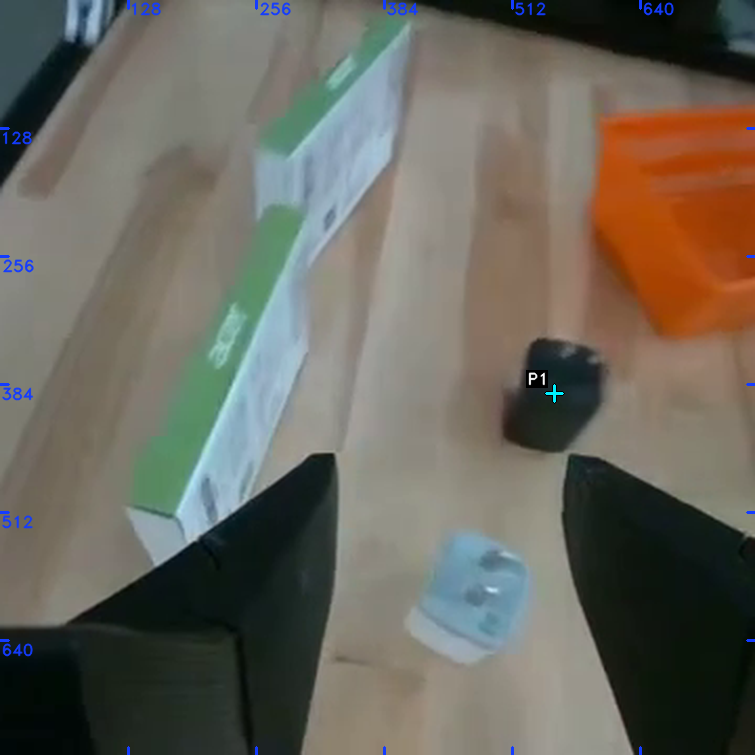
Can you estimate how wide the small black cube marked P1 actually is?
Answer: 3.3cm
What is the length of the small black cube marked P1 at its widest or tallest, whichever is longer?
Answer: 4.8cm
